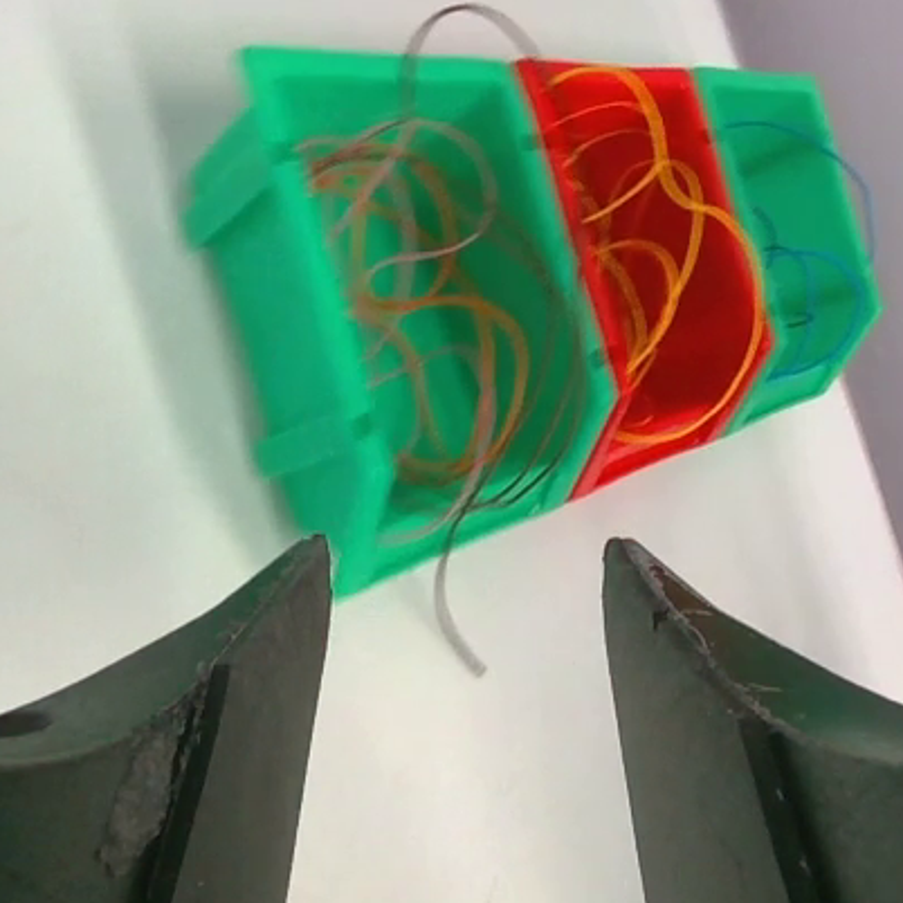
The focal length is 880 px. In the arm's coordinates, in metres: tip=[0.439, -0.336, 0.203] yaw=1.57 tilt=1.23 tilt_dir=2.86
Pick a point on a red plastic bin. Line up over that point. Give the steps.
Red plastic bin: at (692, 371)
Spot straight below the gripper: (123, 623)
Offset right in the image ~ 0.263 m
Offset up in the image ~ 0.134 m
Image right, in the arm's axes = (cos(yaw), sin(yaw)) = (cos(1.57), sin(1.57)) = (0.001, 1.000)
Image up, in the arm's axes = (-sin(yaw), cos(yaw)) = (-1.000, 0.001)
Move = offset right * image right + offset up * image up = 0.263 * (0.001, 1.000) + 0.134 * (-1.000, 0.001) = (-0.134, 0.263) m
Target = tip + move = (0.439, -0.336) + (-0.134, 0.263) = (0.305, -0.073) m
Length of the move = sqrt((-0.134)**2 + 0.263**2) = 0.295 m
Already lined up (within 0.02 m)? 0.295 >= 0.02, so no
